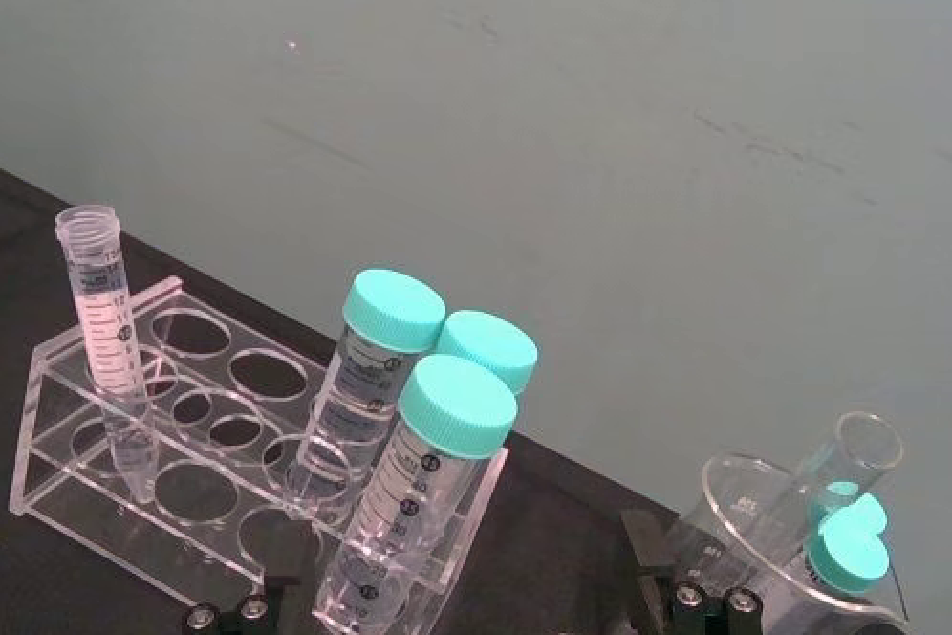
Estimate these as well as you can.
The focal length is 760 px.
Input: Looking at the picture, what's the actual width of the slim test tube?
Output: 1.6 cm
Input: What's the depth of the slim test tube in this frame?
Output: 24.2 cm
